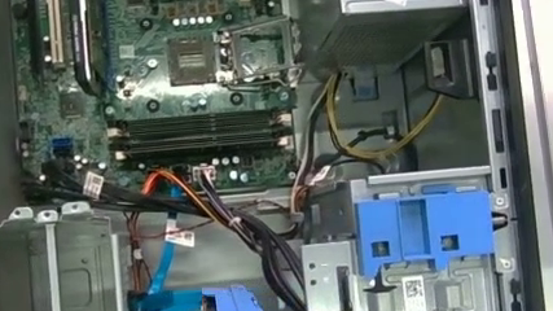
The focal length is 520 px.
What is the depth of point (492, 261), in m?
0.31
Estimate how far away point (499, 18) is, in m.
0.31
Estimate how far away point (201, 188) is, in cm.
43.3
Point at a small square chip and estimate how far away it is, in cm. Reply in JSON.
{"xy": [191, 52], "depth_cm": 45.9}
